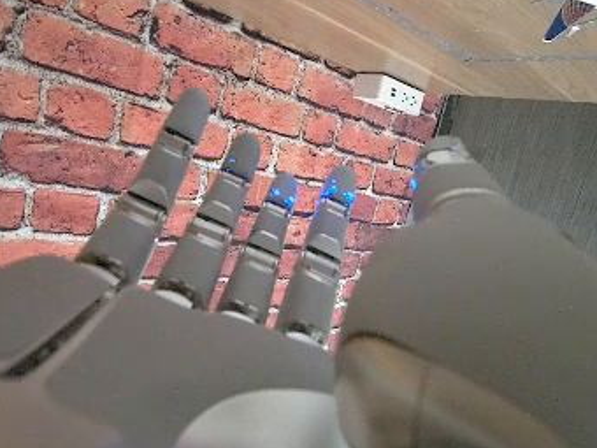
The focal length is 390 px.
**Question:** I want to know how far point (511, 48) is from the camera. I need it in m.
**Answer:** That's 0.458 metres.

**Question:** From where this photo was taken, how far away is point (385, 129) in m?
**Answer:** Roughly 0.917 metres from the viewpoint.

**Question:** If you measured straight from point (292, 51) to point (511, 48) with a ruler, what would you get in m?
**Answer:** 0.364 metres

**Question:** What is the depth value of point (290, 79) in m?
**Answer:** The depth is 0.715 metres.

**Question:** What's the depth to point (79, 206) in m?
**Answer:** Roughly 0.547 metres.

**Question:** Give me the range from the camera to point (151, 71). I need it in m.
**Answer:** Approximately 0.556 metres.

